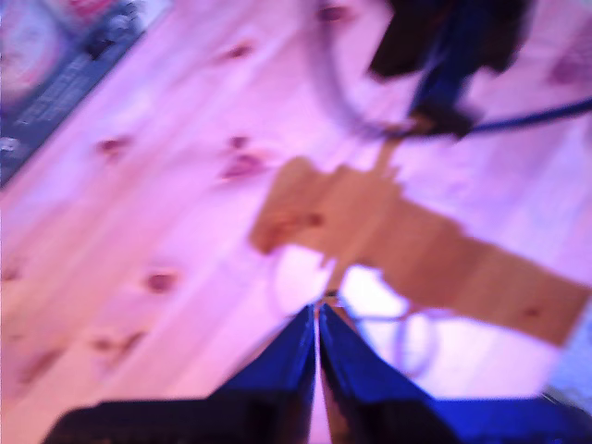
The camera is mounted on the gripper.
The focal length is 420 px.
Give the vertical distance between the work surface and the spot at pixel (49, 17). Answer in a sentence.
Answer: It's 8.4 centimetres up.
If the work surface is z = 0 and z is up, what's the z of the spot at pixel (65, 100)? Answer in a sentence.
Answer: It's 1.9 centimetres up.
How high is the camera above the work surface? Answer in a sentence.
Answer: The camera is at 35.5 centimetres.
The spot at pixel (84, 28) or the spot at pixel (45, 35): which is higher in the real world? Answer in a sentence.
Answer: The spot at pixel (45, 35) is higher.
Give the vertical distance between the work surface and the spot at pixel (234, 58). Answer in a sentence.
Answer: Its height is 0.0 centimetres.
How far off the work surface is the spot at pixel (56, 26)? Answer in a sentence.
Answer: It's 7.5 centimetres up.
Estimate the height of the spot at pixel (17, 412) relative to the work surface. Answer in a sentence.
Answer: It's 0.0 centimetres up.
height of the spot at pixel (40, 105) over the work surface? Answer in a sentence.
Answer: Its height is 3.6 centimetres.
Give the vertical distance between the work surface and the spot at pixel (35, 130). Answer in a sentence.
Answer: Its height is 2.1 centimetres.
